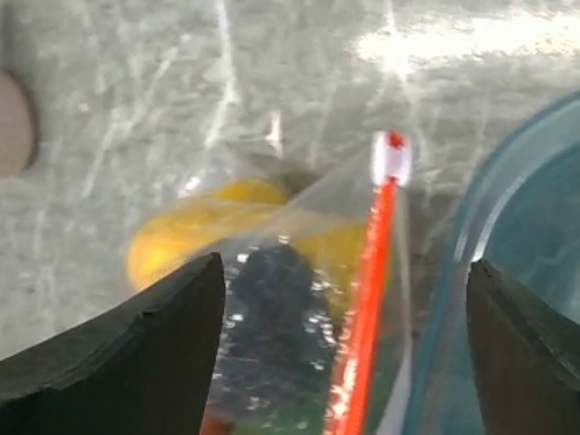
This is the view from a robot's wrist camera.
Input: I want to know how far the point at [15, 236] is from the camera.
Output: 57.9 cm.
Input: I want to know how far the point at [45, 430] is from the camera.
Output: 7.3 cm.
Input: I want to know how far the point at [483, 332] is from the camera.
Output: 12.3 cm.
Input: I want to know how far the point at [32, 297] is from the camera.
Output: 58.7 cm.
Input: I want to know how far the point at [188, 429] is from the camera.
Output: 12.6 cm.
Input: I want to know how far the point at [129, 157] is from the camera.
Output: 44.9 cm.
